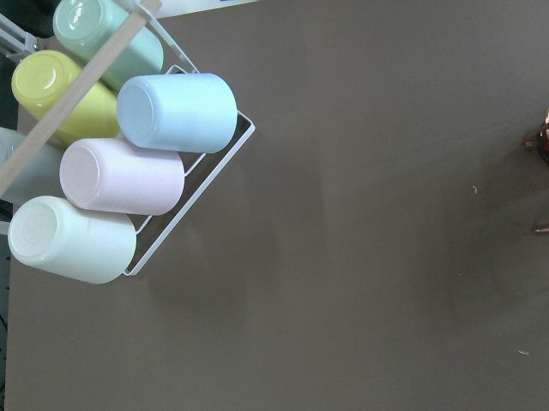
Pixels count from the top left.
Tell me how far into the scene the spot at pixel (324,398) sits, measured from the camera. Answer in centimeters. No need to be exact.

41

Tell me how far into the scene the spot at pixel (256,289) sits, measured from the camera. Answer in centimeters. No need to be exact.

44

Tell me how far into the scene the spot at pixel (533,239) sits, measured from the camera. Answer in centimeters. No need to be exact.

39

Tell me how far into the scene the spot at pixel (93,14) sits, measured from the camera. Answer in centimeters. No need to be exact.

34

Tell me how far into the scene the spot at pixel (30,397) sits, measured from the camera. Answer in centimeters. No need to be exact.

46

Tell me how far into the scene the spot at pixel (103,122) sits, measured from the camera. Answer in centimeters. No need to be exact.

38

